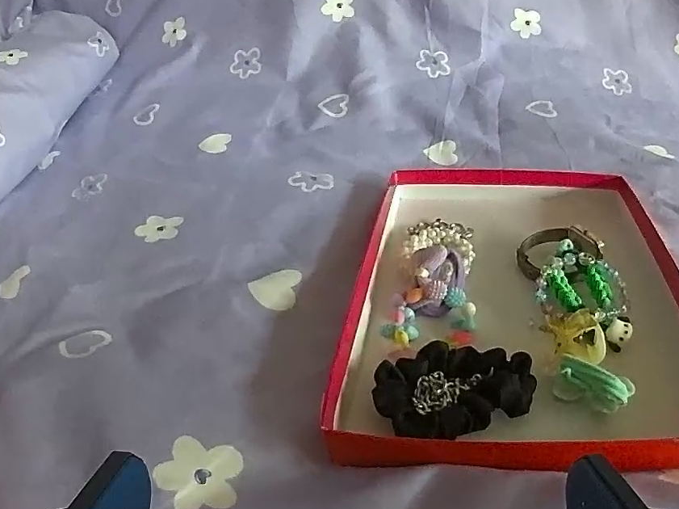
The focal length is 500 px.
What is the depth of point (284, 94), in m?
0.56
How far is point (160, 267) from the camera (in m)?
0.36
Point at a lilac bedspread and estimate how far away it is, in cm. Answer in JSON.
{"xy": [73, 128], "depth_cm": 56.7}
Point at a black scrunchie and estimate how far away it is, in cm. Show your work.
Position in the image: (442, 394)
Endpoints: (374, 387), (533, 394)
Size in pixels = sqrt((533 - 374)^2 + (394 - 387)^2) = 159 px
Physical size ≈ 8.1 cm
Distance = focal length * physical size / size in pixels = 500 * 8.1 / 159 = 25.5 cm
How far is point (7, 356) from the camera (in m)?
0.29
